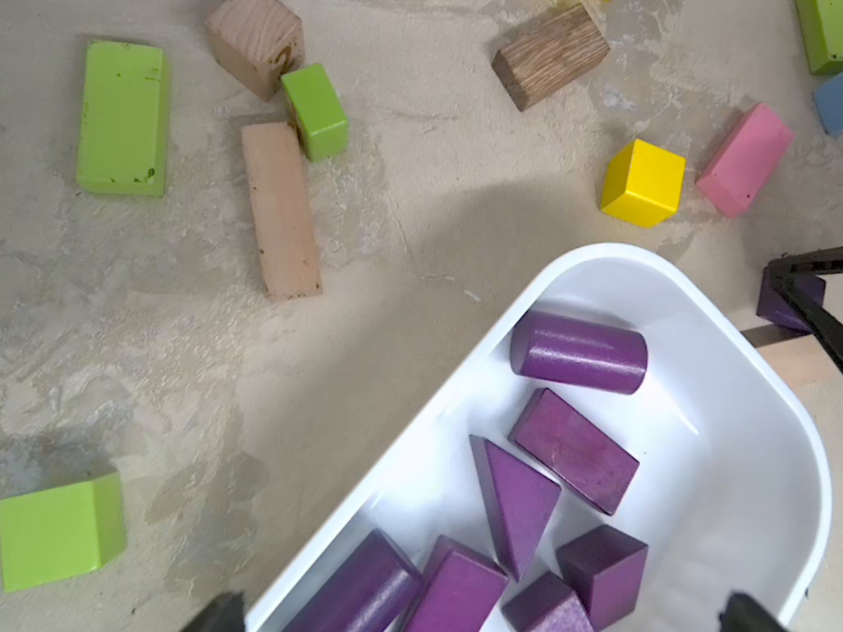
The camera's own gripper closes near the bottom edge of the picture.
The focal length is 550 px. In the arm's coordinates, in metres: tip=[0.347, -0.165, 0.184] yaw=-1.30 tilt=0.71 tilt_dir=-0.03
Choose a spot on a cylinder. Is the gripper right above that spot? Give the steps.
Cylinder: pixel (564, 349)
Spot straight below the gripper: (398, 499)
Error right in the image: about 0.069 m
Error up in the image: about 0.062 m
Image right, in the arm's axes = (cos(yaw), sin(yaw)) = (cos(-1.30), sin(-1.30)) = (0.267, -0.964)
Image up, in the arm's axes = (-sin(yaw), cos(yaw)) = (0.964, 0.267)
Move = error right * image right + error up * image up = 0.069 * (0.267, -0.964) + 0.062 * (0.964, 0.267) = (0.078, -0.050) m
Goal = tip + move = (0.347, -0.165) + (0.078, -0.050) = (0.425, -0.215) m
Length of the move = sqrt(0.078^2 + (-0.050)^2) = 0.093 m
Lined up (within 0.02 m)? 0.093 >= 0.02, so no
